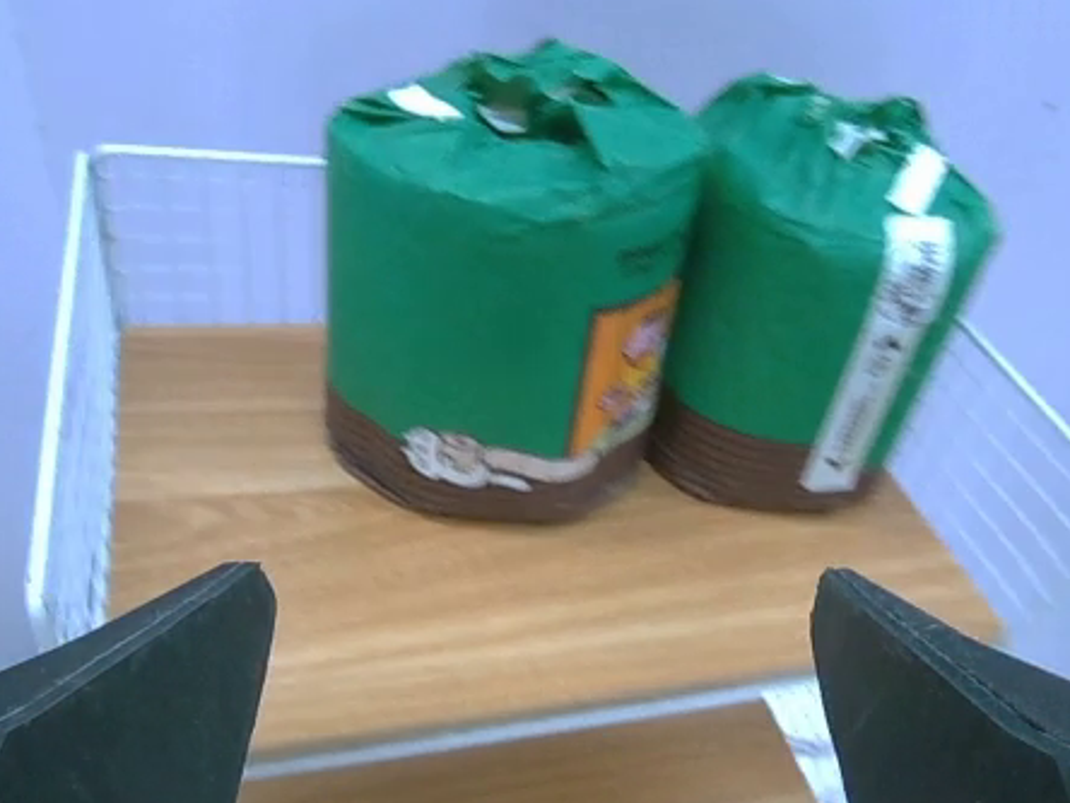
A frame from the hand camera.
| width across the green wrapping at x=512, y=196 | 4.1 in |
